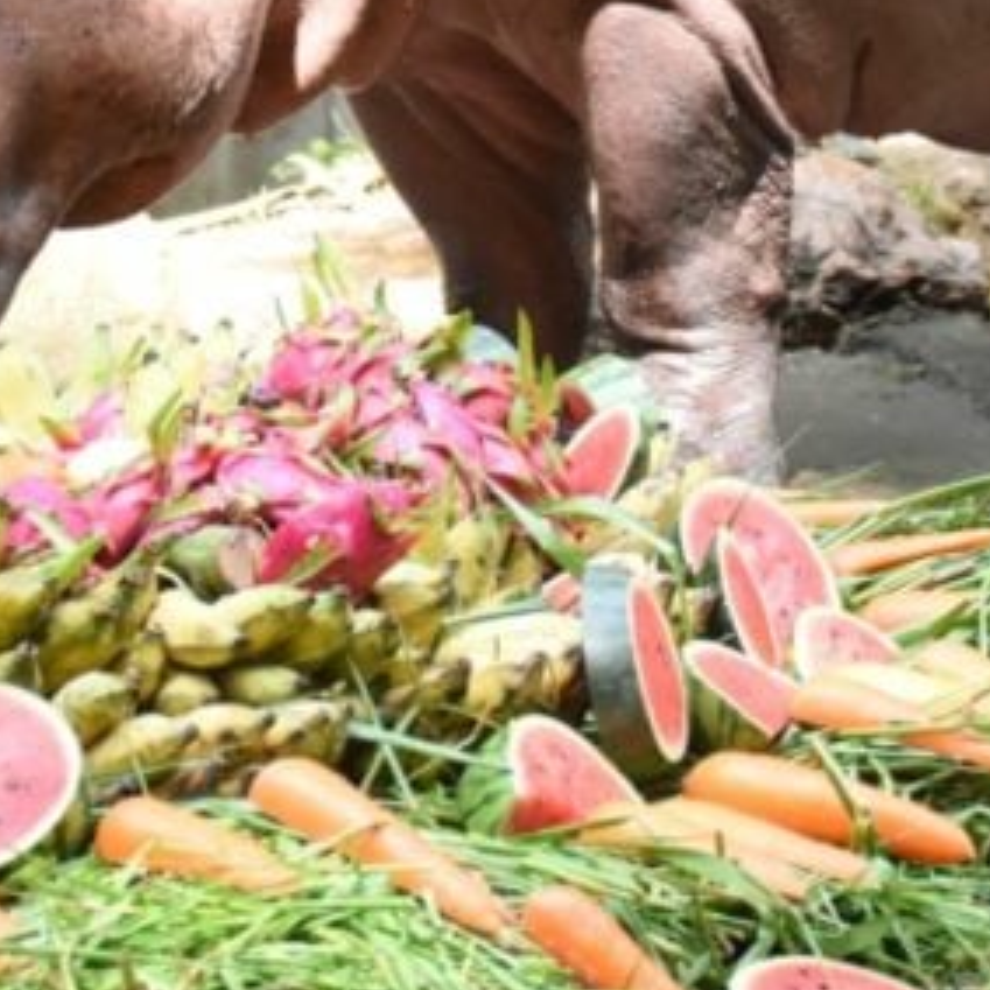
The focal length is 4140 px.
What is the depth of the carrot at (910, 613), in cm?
368.0
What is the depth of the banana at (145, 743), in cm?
300.0
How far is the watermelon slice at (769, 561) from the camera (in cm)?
354.9
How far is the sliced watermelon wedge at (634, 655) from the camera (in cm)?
319.3
